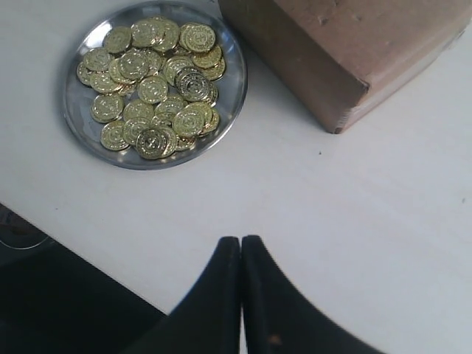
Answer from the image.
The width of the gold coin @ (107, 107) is 3.4 centimeters.
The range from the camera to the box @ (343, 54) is 27.9 centimeters.
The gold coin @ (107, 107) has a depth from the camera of 39.3 centimeters.
